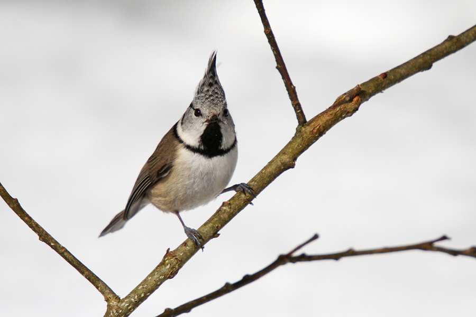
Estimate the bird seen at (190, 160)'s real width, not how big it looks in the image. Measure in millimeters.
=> 54 mm
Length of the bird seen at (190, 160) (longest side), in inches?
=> 4.3 in
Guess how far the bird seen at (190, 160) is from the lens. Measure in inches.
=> 12.1 in
